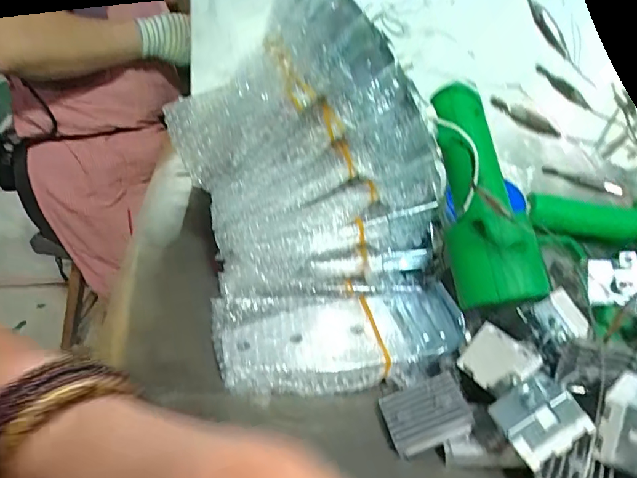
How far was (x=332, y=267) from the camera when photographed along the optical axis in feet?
1.16

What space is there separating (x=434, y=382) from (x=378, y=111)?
0.551ft

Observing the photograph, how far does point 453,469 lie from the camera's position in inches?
10.63

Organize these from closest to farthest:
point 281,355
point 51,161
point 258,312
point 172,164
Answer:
point 281,355 → point 258,312 → point 172,164 → point 51,161

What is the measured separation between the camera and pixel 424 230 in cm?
35.1

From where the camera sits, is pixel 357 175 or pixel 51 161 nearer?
pixel 357 175

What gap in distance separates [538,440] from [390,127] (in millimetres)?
191

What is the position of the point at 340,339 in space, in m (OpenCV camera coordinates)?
(0.014, 0.065, 0.312)

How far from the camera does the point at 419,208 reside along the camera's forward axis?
341 millimetres

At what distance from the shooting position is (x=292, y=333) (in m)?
0.32

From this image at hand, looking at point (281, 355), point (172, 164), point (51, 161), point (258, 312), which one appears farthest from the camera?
point (51, 161)

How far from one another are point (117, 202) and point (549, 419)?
0.73 meters

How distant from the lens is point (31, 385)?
158 millimetres

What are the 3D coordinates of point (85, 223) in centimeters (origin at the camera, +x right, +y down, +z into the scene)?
(-38.6, -2.5, 77.5)

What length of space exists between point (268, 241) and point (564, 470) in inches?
8.46

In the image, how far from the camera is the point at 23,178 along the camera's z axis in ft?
2.50

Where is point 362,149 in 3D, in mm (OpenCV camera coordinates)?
(28, -58, 315)

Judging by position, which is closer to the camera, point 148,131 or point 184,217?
point 184,217

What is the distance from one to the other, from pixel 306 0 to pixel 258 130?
5.92 inches

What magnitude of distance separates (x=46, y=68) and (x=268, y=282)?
60.1 cm

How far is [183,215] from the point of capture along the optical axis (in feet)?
1.52

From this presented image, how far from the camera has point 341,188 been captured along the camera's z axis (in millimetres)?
328

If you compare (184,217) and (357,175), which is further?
(184,217)
